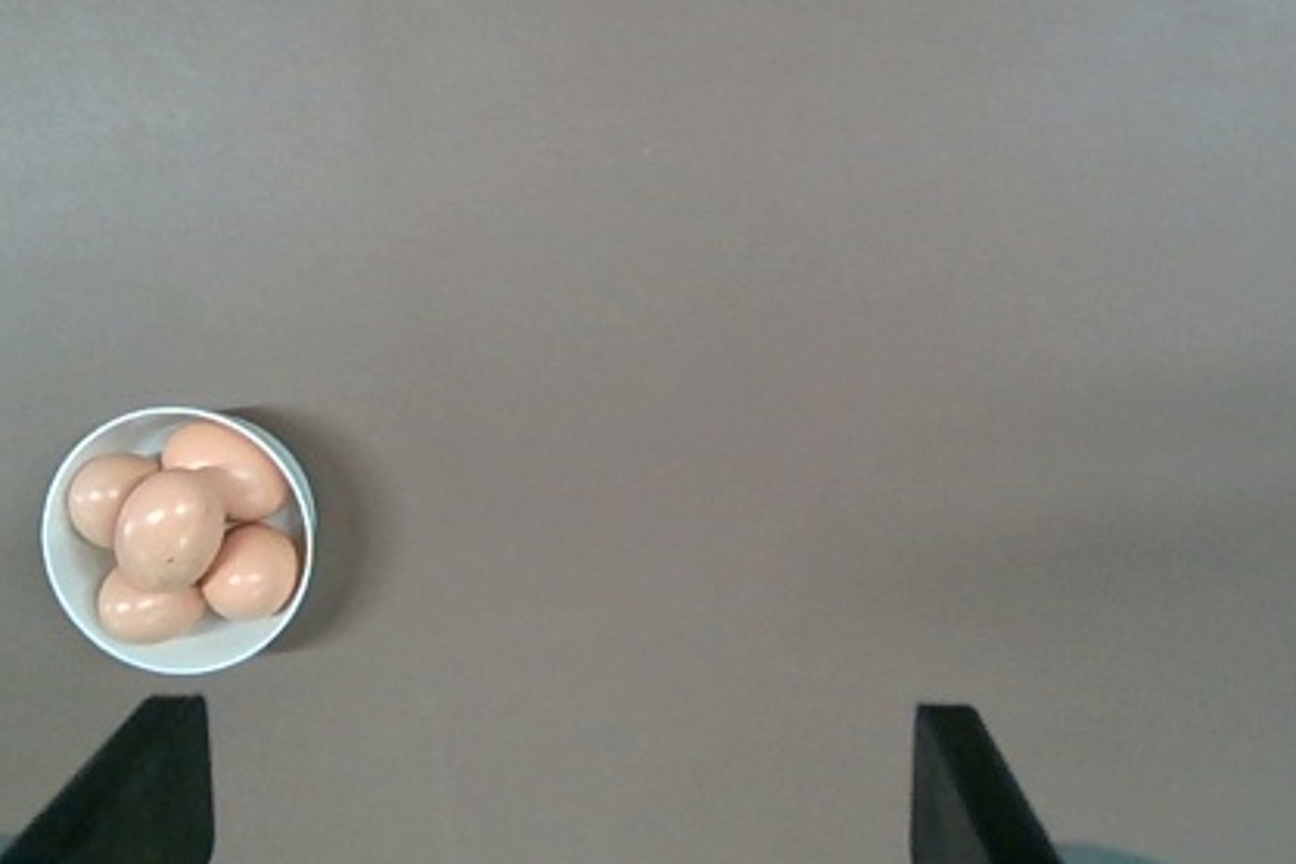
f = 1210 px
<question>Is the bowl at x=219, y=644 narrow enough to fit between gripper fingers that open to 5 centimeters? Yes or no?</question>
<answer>No</answer>
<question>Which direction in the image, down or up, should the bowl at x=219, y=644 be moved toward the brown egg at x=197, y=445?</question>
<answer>Up</answer>
